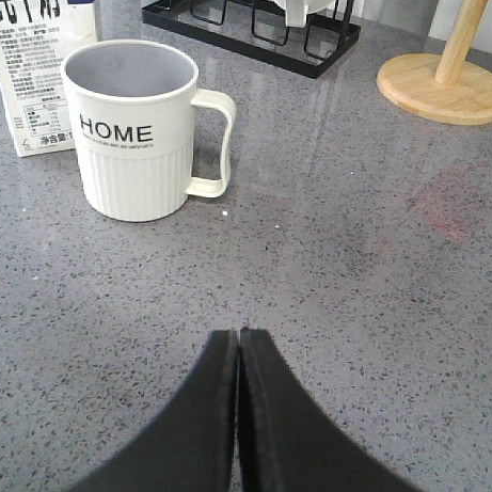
Q: Is the strip of image to the left of the carton @ 25,34 narrower than the strip to its right?
A: Yes.
Q: After mirroring the image top-to-bottom, is the cup on the left or right side?
A: Left.
